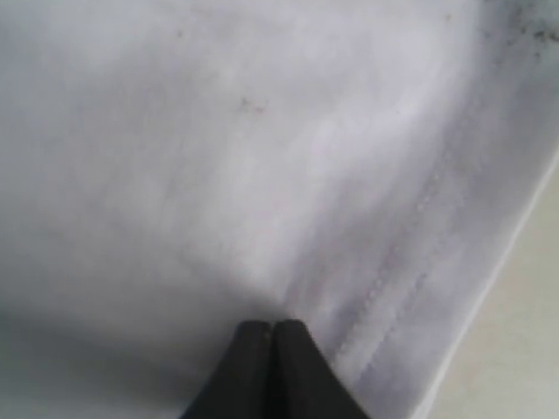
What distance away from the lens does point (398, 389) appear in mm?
136

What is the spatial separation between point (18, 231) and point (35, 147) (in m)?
0.017

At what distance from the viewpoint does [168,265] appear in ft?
0.408

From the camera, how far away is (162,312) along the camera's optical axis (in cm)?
12.5

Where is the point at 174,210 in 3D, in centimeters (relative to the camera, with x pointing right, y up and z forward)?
(-2.3, 0.0, 12.3)

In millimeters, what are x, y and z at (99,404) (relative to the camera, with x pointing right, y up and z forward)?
(-39, -42, 124)

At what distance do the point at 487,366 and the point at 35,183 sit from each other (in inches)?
4.29

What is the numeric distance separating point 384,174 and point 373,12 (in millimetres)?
37

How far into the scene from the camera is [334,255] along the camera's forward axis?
0.136 m

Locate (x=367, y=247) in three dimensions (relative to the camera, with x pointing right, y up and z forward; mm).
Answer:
(21, -9, 138)

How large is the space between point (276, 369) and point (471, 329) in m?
0.060

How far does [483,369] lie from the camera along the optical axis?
0.448ft

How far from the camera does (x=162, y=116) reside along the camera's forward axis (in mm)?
122

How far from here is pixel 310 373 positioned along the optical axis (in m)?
0.094

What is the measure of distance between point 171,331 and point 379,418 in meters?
0.052

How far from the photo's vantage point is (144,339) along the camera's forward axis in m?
0.125

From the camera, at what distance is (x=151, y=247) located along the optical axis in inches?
4.84

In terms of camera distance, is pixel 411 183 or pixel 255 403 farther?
pixel 411 183

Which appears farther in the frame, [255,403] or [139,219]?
[139,219]

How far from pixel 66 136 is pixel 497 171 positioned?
0.100 meters
